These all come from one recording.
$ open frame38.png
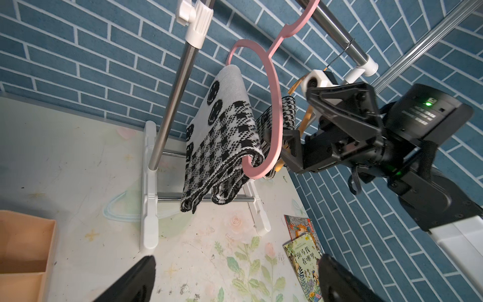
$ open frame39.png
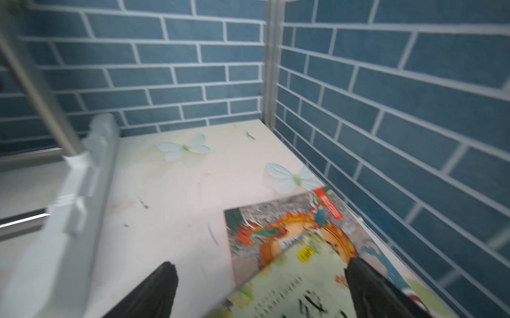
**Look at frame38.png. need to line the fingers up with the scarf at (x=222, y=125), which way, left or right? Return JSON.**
{"result": "left"}

